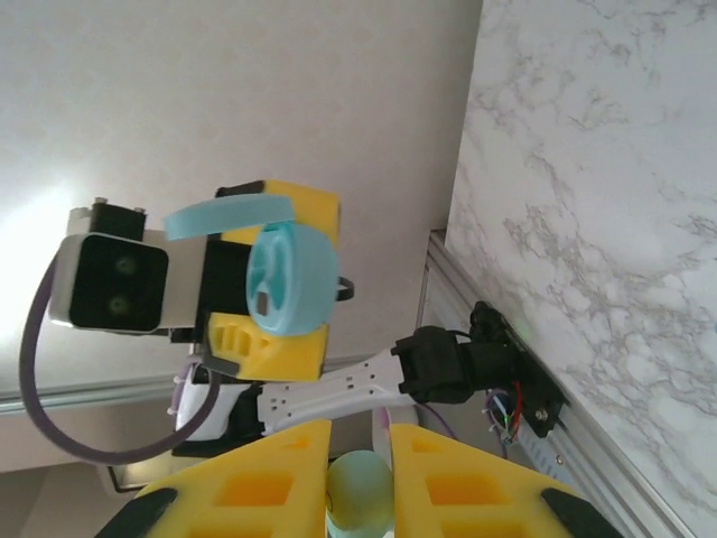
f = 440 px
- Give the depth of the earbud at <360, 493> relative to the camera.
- The estimated depth of the earbud at <360, 493> from the camera is 3.3 in.
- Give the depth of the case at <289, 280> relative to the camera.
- The estimated depth of the case at <289, 280> from the camera is 5.4 in.
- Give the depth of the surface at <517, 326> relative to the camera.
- The estimated depth of the surface at <517, 326> from the camera is 21.9 in.
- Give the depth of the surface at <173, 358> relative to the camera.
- The estimated depth of the surface at <173, 358> from the camera is 32.7 in.
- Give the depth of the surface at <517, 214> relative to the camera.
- The estimated depth of the surface at <517, 214> from the camera is 21.3 in.
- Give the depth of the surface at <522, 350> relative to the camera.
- The estimated depth of the surface at <522, 350> from the camera is 21.2 in.
